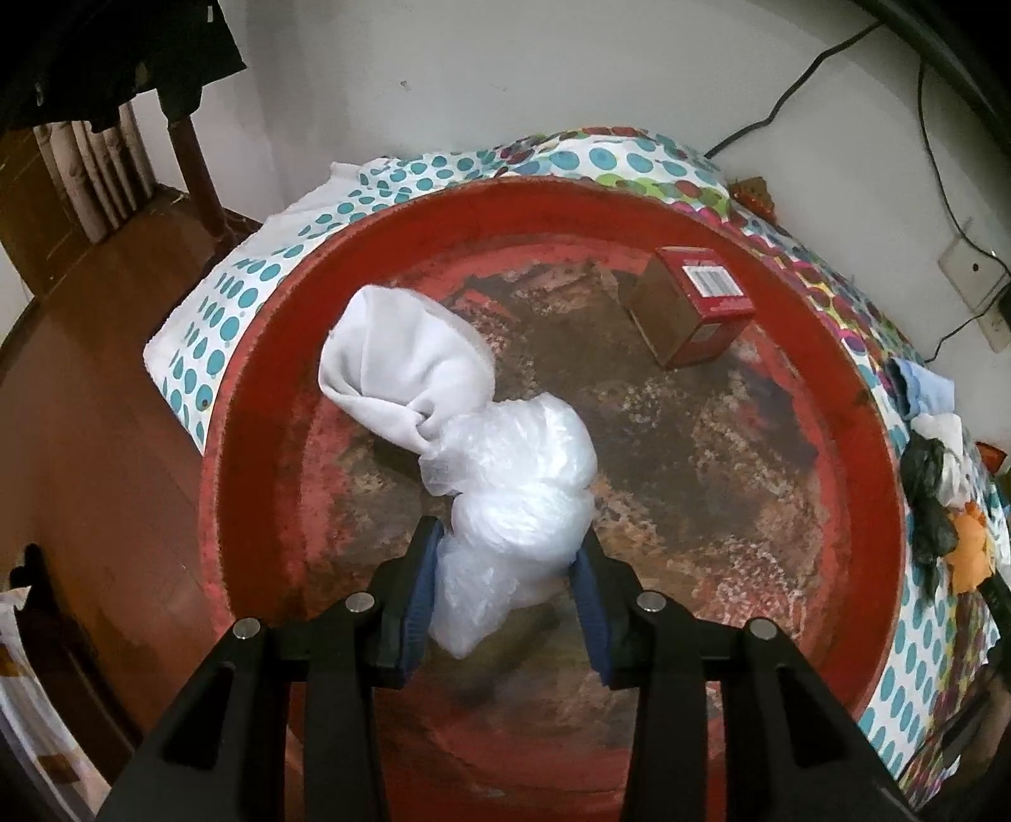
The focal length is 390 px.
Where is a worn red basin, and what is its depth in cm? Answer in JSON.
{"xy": [745, 492], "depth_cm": 16.0}
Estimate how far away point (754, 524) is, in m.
0.15
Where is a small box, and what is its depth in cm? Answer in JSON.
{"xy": [686, 303], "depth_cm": 15.3}
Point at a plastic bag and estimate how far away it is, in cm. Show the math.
Location: (517, 460)
Edges: (504, 401), (517, 607)
Size in the image = sqrt((517 - 504)**2 + (607 - 401)**2) = 206 px
True size ~ 6.0 cm
Distance from the camera = focal length * true size / size in the image = 390 * 6.0 / 206 = 11.4 cm
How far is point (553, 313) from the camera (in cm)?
19.2
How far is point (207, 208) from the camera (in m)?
0.60
